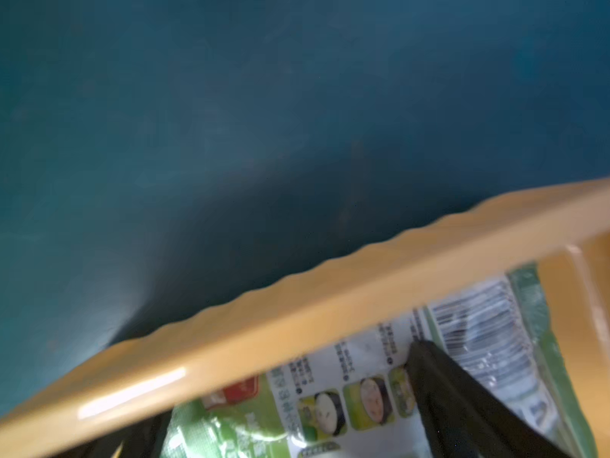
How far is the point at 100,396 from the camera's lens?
50 mm

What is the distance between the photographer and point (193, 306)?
0.322 feet

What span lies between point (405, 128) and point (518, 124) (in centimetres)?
4.8

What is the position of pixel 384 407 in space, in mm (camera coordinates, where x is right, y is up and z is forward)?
(29, -61, 98)

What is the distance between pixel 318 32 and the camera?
0.331 ft

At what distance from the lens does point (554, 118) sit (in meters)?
0.111

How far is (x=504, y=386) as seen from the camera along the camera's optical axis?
0.100 m

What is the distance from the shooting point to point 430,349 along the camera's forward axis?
0.308ft

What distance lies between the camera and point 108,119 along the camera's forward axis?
9.4 cm

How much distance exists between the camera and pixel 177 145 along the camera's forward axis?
0.097 metres

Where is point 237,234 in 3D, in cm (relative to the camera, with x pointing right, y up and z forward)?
(-2.7, -0.2, 10.0)

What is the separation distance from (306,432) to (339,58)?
0.133 m

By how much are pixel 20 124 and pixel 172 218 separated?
2.61 inches

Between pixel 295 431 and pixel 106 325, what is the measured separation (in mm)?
80

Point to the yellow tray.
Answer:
(320, 293)
